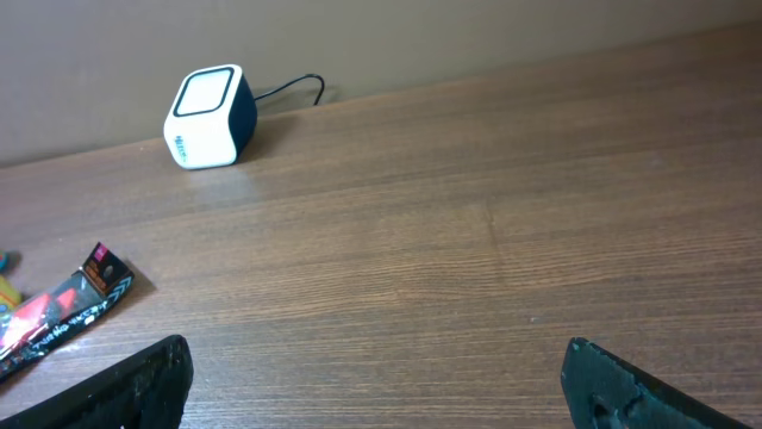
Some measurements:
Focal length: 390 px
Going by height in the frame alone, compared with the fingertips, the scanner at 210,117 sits higher.
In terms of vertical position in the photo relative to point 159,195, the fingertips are further down.
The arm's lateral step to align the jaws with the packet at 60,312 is 10 inches left.
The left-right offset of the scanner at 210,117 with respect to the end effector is 8 inches left.
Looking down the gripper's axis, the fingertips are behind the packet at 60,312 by 7 inches.
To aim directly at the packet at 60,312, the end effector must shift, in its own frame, down.
